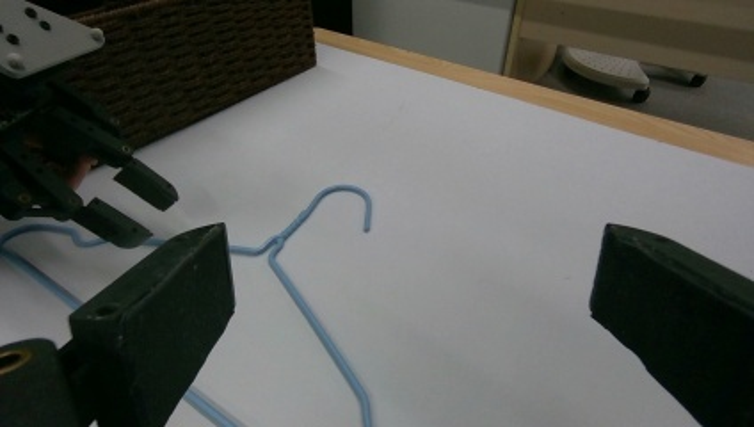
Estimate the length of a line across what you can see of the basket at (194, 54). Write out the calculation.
True size ≈ 23.8 cm
Opposite edges: (72, 73), (296, 73)
Size in pixels = 296 - 72 = 224 px
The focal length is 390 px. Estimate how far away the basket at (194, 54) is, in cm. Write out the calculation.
Distance = focal length × true size / size in pixels = 390 × 23.8 / 224 = 41.4 cm
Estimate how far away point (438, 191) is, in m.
0.329
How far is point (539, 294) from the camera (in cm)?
25.0
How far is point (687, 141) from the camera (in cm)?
37.9
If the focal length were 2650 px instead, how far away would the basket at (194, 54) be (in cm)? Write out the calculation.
Distance = focal length × true size / size in pixels = 2650 × 23.8 / 224 = 281.6 cm
